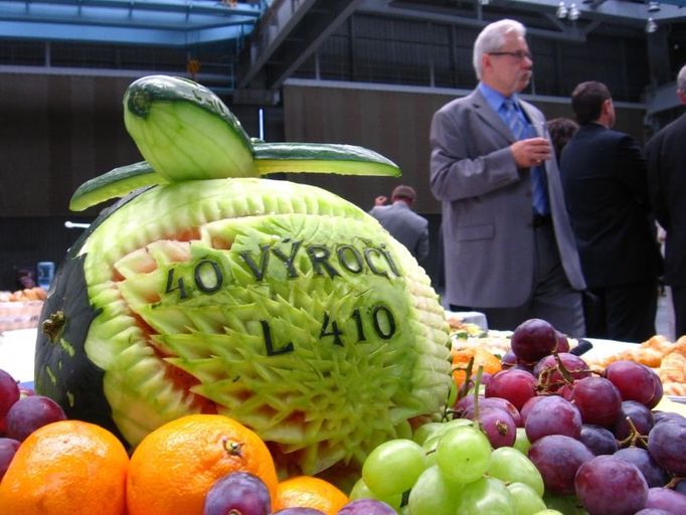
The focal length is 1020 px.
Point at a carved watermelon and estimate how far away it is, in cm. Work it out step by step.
Pixel: (243, 316)
Endpoints: (50, 292), (446, 346)
Span in pixels = sqrt((446 - 50)^2 + (346 - 292)^2) = 400 px
Physical span ≈ 28.0 cm
Depth = focal length * physical span / span in pixels = 1020 * 28.0 / 400 = 71.4 cm
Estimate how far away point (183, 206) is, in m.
0.743
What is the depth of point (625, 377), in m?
0.766
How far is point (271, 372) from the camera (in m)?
0.697
